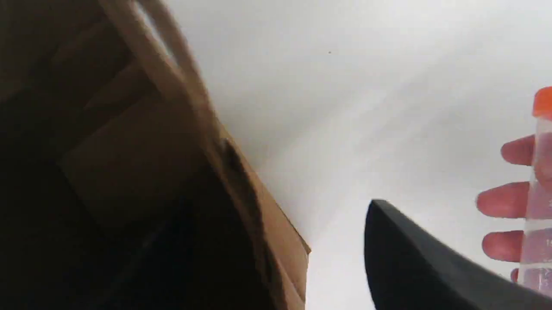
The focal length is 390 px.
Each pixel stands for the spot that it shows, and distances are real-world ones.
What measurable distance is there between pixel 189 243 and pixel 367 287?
276 mm

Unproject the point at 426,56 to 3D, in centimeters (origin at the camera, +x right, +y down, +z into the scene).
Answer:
(13.6, -7.0, 36.5)

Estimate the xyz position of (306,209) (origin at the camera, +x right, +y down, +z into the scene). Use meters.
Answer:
(0.024, 0.070, 0.356)

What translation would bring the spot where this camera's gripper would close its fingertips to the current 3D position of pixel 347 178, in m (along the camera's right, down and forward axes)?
(0.061, 0.013, 0.236)

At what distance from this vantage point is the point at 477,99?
358 mm

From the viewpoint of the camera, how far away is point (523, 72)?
0.358 m

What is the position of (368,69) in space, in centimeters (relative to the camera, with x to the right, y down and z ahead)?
(8.3, -5.9, 36.7)

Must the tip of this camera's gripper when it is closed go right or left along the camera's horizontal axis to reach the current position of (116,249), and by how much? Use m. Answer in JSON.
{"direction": "left", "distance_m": 0.034}

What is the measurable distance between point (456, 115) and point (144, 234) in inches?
12.97

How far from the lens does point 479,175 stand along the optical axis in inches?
13.82

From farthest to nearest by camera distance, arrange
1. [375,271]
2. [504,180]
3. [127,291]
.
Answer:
[504,180] > [375,271] > [127,291]

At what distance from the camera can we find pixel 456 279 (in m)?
0.073

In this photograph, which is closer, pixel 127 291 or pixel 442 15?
pixel 127 291

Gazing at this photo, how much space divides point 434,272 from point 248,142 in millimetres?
296

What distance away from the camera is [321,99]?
1.202ft

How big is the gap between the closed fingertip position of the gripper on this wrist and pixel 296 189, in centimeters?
24.0

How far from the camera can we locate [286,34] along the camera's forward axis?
0.375 meters

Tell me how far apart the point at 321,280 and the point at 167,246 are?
284 millimetres

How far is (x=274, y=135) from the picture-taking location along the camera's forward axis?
365 mm

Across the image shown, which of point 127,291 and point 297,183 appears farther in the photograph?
point 297,183

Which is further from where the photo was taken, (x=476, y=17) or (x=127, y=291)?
(x=476, y=17)

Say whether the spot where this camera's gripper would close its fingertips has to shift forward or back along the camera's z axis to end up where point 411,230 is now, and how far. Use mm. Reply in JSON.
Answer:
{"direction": "back", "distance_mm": 25}

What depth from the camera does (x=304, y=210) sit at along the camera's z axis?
0.356m

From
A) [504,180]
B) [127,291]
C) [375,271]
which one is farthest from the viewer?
[504,180]

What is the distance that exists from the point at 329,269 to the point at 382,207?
262 mm

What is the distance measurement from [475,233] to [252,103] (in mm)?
230

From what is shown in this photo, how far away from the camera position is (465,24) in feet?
1.202
